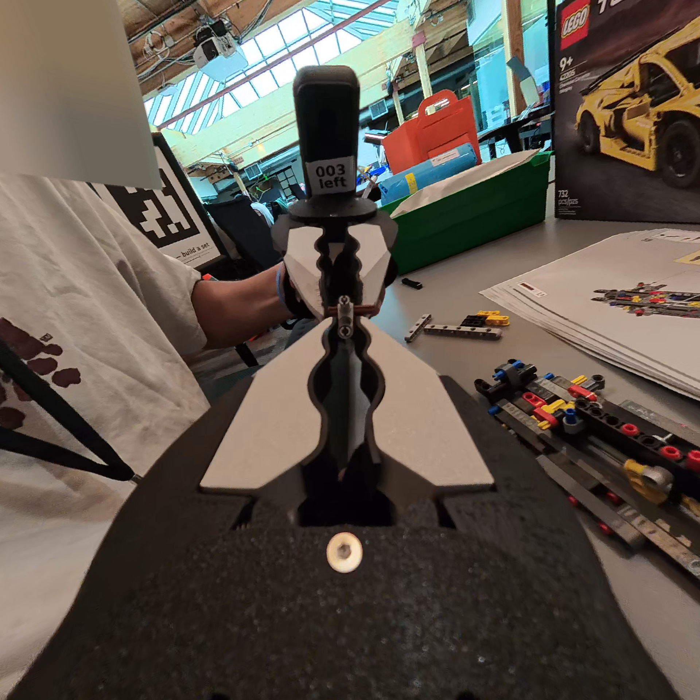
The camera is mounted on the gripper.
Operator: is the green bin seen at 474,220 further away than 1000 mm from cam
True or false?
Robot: False.
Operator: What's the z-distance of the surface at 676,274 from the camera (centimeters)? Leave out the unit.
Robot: 26.8
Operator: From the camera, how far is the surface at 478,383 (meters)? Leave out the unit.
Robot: 0.240
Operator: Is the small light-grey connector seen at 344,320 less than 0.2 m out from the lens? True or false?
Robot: True.
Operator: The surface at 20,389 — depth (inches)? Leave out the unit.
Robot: 7.1
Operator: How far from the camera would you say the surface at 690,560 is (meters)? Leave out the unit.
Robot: 0.120
